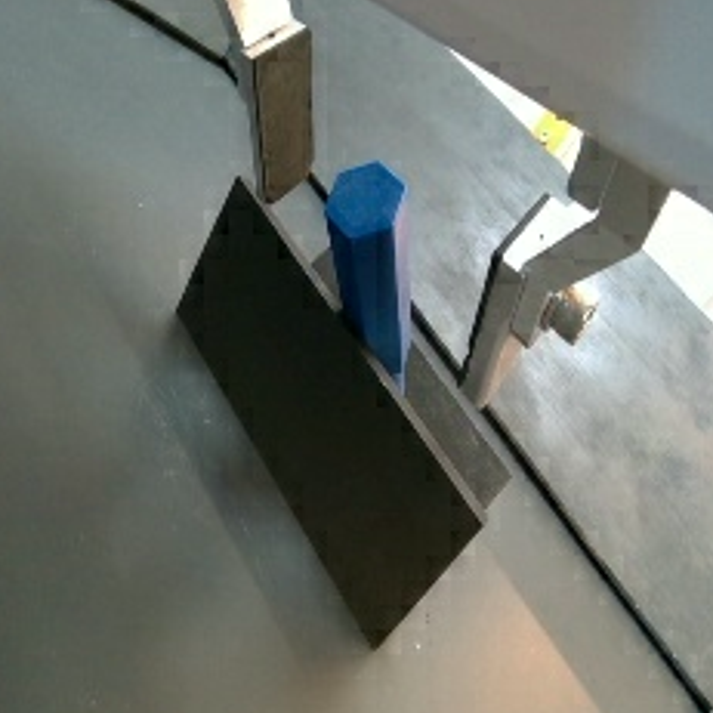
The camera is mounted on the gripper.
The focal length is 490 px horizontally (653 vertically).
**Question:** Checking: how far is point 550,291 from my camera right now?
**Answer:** 5.3 inches

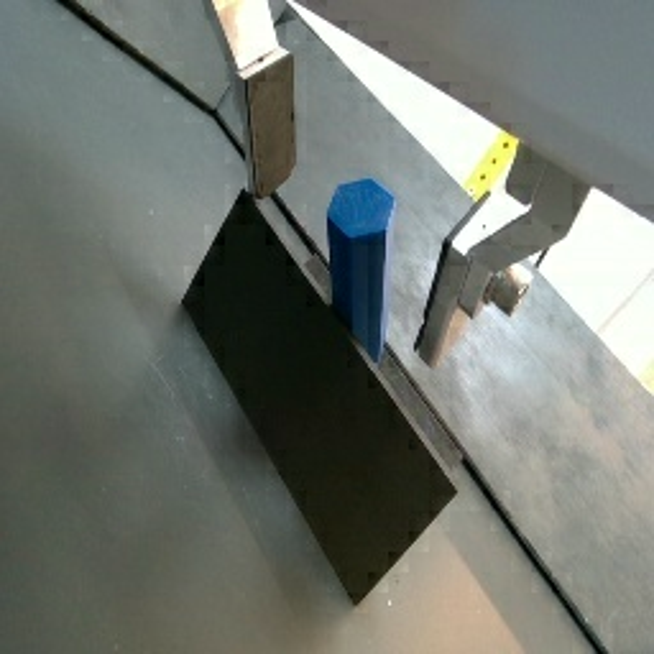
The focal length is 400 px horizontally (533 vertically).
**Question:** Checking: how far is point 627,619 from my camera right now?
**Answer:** 12.0 inches

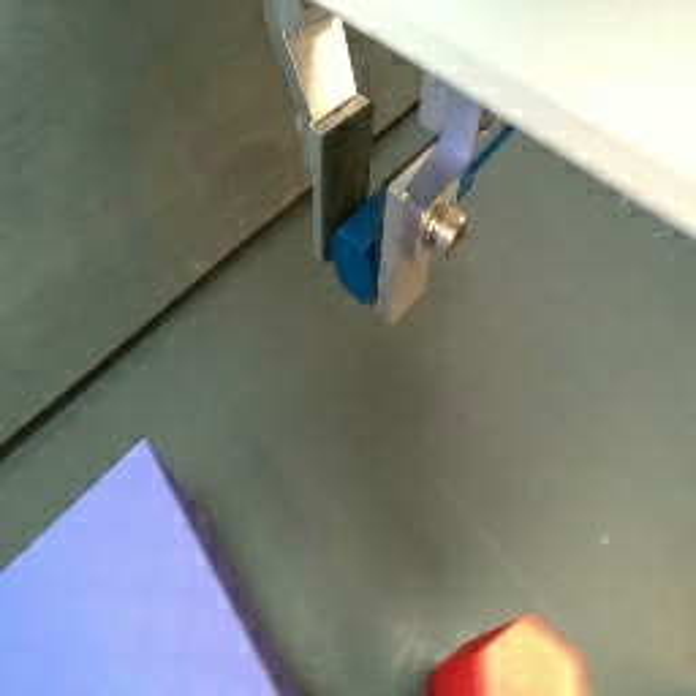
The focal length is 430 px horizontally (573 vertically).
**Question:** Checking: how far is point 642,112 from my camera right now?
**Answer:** 2.3 inches

